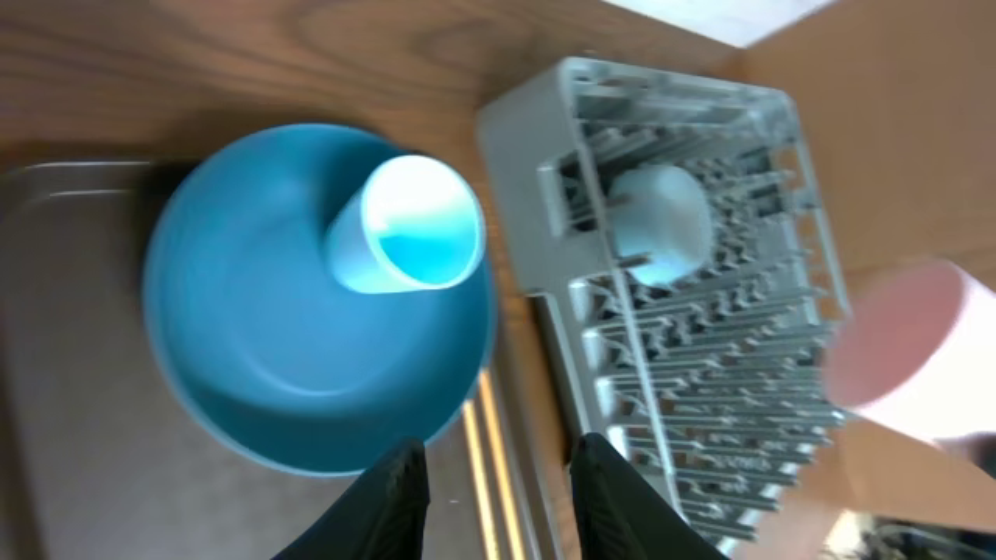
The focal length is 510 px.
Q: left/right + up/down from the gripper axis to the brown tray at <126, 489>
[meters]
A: left by 0.185 meters, then down by 0.129 meters
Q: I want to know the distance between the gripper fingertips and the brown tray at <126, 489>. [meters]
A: ~0.249 meters
